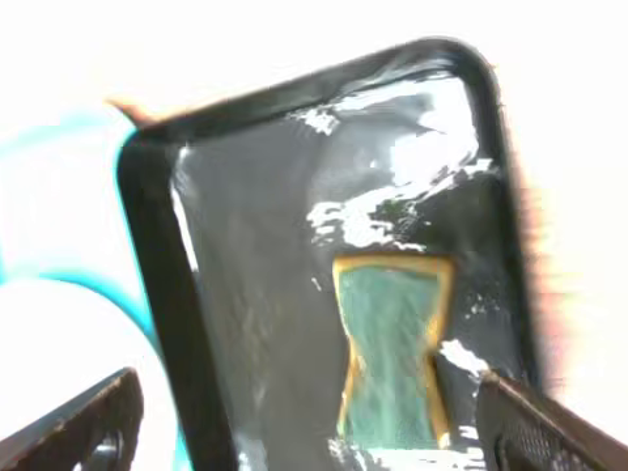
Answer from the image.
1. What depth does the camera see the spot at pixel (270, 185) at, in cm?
22.7
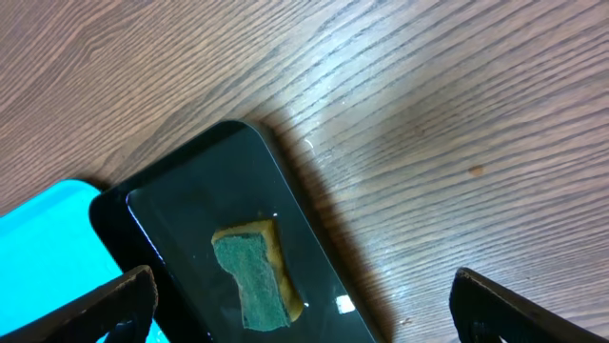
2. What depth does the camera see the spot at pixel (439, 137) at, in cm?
22.2
